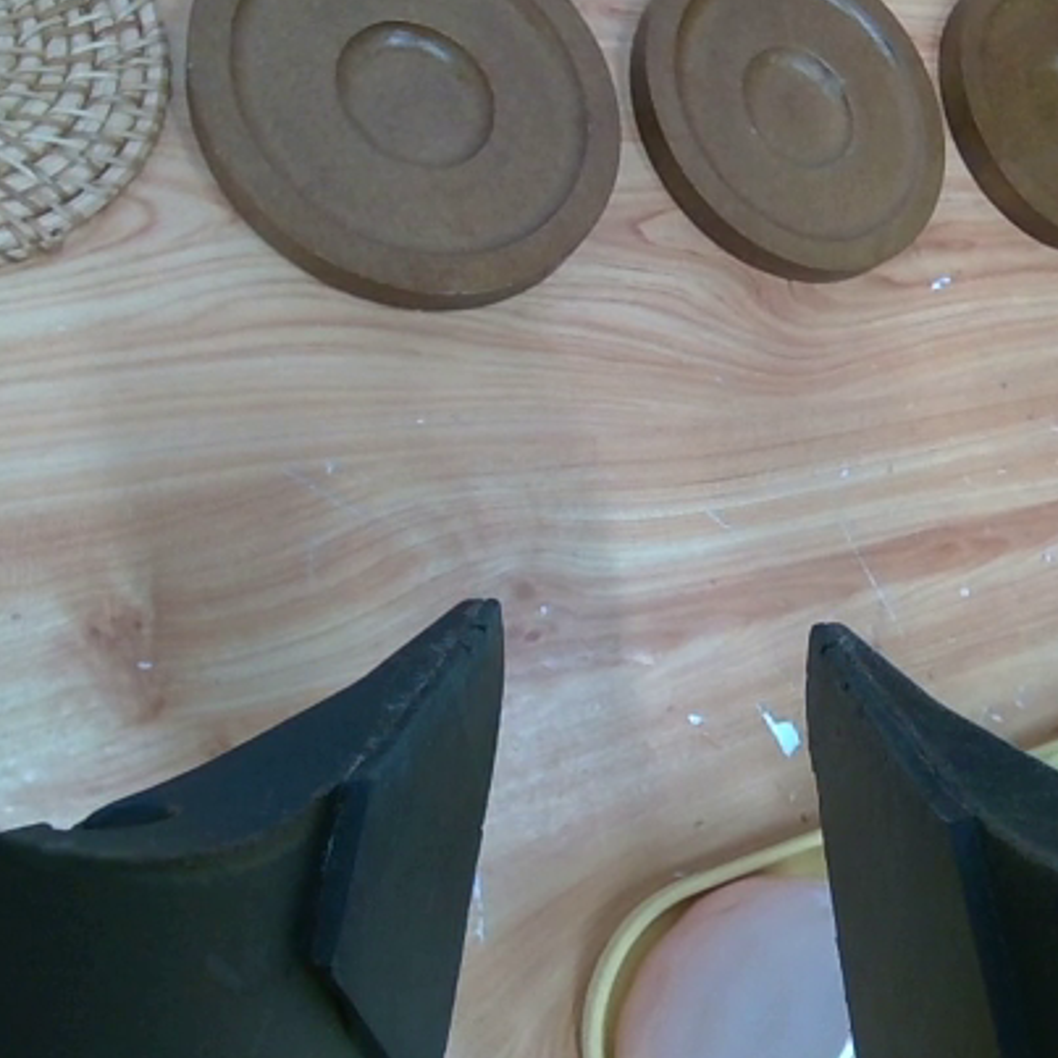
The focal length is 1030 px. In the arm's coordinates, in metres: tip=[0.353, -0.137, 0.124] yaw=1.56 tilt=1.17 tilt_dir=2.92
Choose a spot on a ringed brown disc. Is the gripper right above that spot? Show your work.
Ringed brown disc: at (405, 103)
Going straight down, the gripper lands at: (458, 683)
Gap right in the image: about -0.028 m
Gap up in the image: about 0.143 m
Image right, in the arm's axes = (cos(yaw), sin(yaw)) = (cos(1.56), sin(1.56)) = (0.011, 1.000)
Image up, in the arm's axes = (-sin(yaw), cos(yaw)) = (-1.000, 0.011)
Move = gap right * image right + gap up * image up = -0.028 * (0.011, 1.000) + 0.143 * (-1.000, 0.011) = (-0.143, -0.026) m
Goal = tip + move = (0.353, -0.137) + (-0.143, -0.026) = (0.210, -0.163) m
Length of the move = sqrt((-0.143)^2 + (-0.026)^2) = 0.145 m
Lined up (within 0.02 m)? 0.145 >= 0.02, so no
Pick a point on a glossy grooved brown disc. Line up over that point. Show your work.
Glossy grooved brown disc: at (788, 119)
Going straight down, the gripper lands at: (458, 683)
Gap right in the image: about 0.088 m
Gap up in the image: about 0.175 m
Image right, in the arm's axes = (cos(yaw), sin(yaw)) = (cos(1.56), sin(1.56)) = (0.011, 1.000)
Image up, in the arm's axes = (-sin(yaw), cos(yaw)) = (-1.000, 0.011)
Move = gap right * image right + gap up * image up = 0.088 * (0.011, 1.000) + 0.175 * (-1.000, 0.011) = (-0.174, 0.090) m
Goal = tip + move = (0.353, -0.137) + (-0.174, 0.090) = (0.179, -0.047) m
Length of the move = sqrt((-0.174)^2 + 0.090^2) = 0.196 m
Lined up before moving (within 0.02 m)? 0.196 >= 0.02, so no
